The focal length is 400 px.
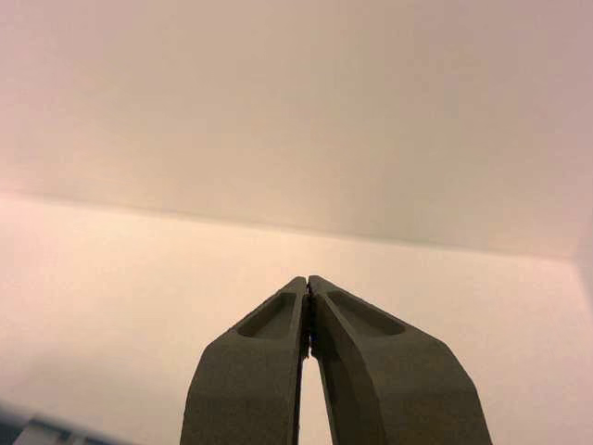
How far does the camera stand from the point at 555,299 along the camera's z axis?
555 millimetres

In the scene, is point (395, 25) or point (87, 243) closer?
point (395, 25)

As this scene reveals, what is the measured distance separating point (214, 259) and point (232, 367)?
1.883 ft

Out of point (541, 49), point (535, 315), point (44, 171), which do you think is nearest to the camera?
point (541, 49)

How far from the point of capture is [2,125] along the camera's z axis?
0.68m

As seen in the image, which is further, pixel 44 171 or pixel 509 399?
pixel 44 171

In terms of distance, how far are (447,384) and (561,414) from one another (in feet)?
1.59

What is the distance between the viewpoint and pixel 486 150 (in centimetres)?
52.5

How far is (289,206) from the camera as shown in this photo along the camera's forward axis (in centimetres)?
65.3

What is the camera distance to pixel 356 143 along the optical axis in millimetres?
557

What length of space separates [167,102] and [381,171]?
0.33m

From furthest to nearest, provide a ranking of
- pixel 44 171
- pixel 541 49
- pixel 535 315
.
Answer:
pixel 44 171, pixel 535 315, pixel 541 49

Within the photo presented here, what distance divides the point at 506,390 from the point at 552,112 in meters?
0.34

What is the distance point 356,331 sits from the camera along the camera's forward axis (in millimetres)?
91

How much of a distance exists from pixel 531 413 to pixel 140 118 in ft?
2.13

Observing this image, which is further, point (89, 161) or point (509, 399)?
point (89, 161)

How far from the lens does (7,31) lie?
56.7 centimetres

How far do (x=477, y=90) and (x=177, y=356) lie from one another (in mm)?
501

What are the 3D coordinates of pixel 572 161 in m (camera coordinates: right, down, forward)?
(0.354, -0.078, 0.512)

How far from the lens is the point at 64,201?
2.519 ft

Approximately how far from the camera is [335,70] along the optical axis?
0.50m

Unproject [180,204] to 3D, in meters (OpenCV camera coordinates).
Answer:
(-0.209, -0.033, 0.703)

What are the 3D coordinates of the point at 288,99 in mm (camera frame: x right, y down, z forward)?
(-11, -168, 537)
